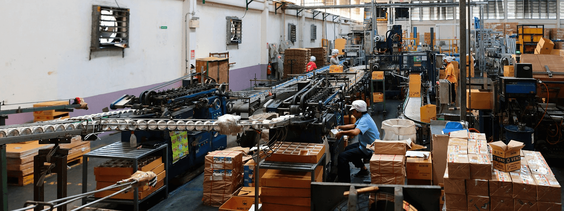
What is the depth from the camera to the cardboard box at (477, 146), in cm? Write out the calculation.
Opposite edges: (467, 146), (487, 146)
Real size across the view ~ 20.6 cm
Size in pixels = 487 - 467 = 20 px
Focal length ~ 420 px
Distance = focal length * real size / size in pixels = 420 * 20.6 / 20 = 432.6 cm
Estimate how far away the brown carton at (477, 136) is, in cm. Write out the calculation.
Opposite edges: (468, 135), (485, 136)
Real size across the view ~ 20.0 cm
Size in pixels = sqrt((485 - 468)**2 + (136 - 135)**2) = 17 px
Distance = focal length * real size / size in pixels = 420 * 20.0 / 17 = 494.1 cm
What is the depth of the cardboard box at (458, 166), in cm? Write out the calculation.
Opposite edges: (458, 153), (458, 178)
Real size across the view ~ 23.3 cm
Size in pixels = 178 - 153 = 25 px
Distance = focal length * real size / size in pixels = 420 * 23.3 / 25 = 391.4 cm
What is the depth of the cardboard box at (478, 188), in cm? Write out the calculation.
Opposite edges: (466, 187), (488, 187)
Real size across the view ~ 20.5 cm
Size in pixels = 488 - 466 = 22 px
Distance = focal length * real size / size in pixels = 420 * 20.5 / 22 = 391.4 cm
